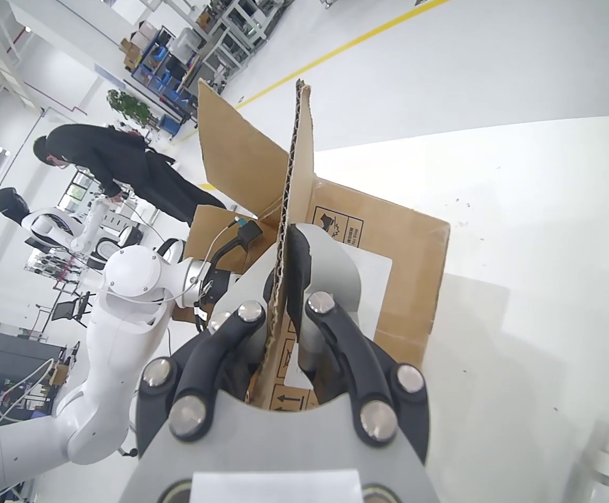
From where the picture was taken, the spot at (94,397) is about 15in away.
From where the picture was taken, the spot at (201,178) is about 133in away.
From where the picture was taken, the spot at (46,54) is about 184in away.
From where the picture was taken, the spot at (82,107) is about 218in away.
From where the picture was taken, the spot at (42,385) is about 144in away.
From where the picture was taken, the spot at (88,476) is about 78in away.
